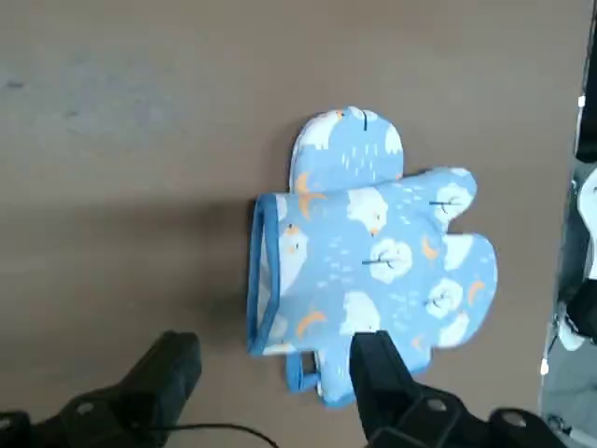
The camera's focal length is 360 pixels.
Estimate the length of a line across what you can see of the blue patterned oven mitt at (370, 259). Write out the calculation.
Real size ≈ 22.8 cm
Edge pixels: (290, 389), (425, 172)
Apparent size = √((425 − 290)² + (389 − 172)²) = 256 px
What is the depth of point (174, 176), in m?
0.259
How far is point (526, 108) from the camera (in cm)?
39.0
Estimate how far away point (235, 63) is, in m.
0.262
